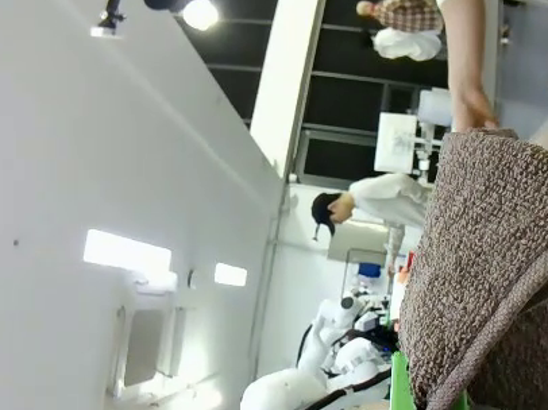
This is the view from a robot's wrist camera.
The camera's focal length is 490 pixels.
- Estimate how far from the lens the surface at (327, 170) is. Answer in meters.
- 6.55 m
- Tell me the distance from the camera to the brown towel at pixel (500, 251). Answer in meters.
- 0.11 m
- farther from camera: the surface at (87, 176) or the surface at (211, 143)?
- the surface at (211, 143)
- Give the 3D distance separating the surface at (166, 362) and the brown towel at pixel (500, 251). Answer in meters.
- 3.68 m
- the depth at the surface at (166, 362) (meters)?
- 3.49 m
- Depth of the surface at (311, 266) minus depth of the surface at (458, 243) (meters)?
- 5.99 m
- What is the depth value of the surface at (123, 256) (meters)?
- 2.86 m
